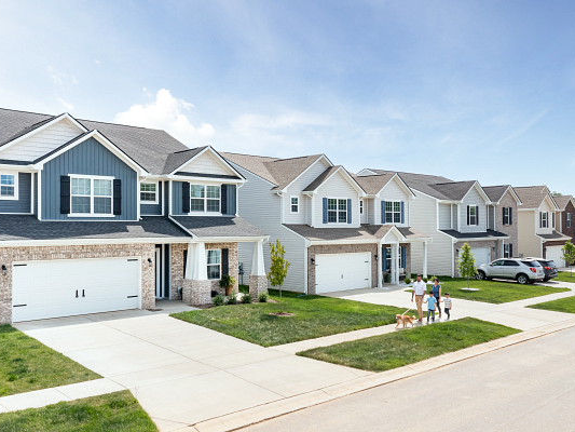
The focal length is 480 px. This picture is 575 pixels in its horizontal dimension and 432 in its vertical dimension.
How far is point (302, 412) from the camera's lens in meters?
9.15

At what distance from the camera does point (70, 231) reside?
700 inches

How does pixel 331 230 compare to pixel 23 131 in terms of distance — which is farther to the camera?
pixel 331 230

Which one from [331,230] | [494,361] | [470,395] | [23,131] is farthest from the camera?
[331,230]

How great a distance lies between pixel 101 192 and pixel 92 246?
8.89ft

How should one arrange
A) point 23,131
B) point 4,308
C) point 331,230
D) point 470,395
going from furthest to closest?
1. point 331,230
2. point 23,131
3. point 4,308
4. point 470,395

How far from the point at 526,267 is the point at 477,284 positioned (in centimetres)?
383

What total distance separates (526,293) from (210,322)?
19.0 metres

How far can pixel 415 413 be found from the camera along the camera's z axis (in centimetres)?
898

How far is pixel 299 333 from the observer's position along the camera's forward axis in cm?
1575

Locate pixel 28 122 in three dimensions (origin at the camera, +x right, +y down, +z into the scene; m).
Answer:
(-11.63, -4.19, 21.56)

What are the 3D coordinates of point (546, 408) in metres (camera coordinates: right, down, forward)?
(4.89, 3.64, 9.18)

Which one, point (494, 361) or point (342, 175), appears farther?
point (342, 175)

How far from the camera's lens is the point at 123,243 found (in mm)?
18797

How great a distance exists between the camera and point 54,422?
8100 mm

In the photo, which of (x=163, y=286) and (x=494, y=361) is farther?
(x=163, y=286)

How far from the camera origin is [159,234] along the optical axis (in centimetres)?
1997

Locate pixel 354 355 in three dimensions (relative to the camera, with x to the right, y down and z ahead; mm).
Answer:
(1796, 3754, 12999)

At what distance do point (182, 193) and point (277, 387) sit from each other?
1442cm

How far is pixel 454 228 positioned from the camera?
3725 cm

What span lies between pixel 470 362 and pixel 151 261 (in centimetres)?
1264

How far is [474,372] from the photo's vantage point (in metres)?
12.0

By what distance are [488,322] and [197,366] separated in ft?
38.8
